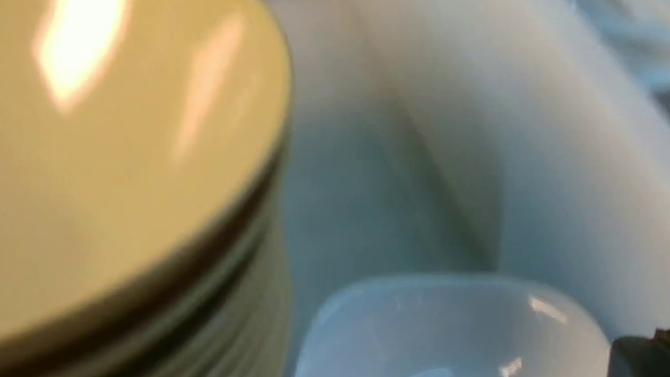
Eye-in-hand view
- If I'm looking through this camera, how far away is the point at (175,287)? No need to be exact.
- 0.21 m
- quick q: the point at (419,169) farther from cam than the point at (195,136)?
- yes
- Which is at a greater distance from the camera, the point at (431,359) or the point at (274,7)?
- the point at (274,7)
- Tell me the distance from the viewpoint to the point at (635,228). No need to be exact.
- 0.30 m
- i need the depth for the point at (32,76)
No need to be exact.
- 0.33 m
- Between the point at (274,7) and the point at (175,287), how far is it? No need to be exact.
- 0.42 m
